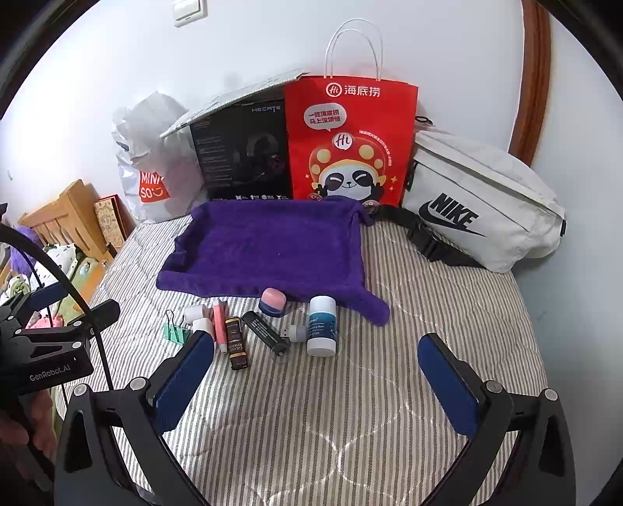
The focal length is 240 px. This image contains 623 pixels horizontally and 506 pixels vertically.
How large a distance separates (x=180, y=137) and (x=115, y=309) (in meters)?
0.458

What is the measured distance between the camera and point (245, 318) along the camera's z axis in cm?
32.4

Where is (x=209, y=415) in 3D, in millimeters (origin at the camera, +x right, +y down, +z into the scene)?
(-135, 189, 235)

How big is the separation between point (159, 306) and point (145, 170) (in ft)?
0.904

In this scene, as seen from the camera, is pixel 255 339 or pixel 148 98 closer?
pixel 255 339

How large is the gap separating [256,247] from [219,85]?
0.400 metres

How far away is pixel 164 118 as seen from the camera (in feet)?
1.259

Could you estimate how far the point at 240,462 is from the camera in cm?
19.6

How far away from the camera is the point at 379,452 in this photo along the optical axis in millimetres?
204

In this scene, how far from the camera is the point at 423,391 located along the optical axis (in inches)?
9.87

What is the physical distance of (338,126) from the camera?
0.374 meters

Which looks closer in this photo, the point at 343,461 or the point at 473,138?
the point at 343,461

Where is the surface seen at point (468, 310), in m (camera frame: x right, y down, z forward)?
(0.246, 0.074, 0.326)

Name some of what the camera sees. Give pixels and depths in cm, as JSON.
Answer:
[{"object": "white-and-blue bottle", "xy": [322, 326], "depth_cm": 28.9}, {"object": "mint binder clip", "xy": [175, 332], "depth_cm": 29.9}, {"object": "pink tube", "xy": [219, 325], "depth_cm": 31.2}, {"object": "dark brown stick", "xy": [236, 343], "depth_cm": 29.8}, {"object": "black stick", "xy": [267, 334], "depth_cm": 30.6}, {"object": "red panda paper bag", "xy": [350, 140], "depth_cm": 38.8}]

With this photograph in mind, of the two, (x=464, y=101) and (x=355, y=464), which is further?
(x=464, y=101)

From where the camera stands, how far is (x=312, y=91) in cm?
32.5

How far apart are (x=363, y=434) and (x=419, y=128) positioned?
0.495 meters

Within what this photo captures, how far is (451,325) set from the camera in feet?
1.023
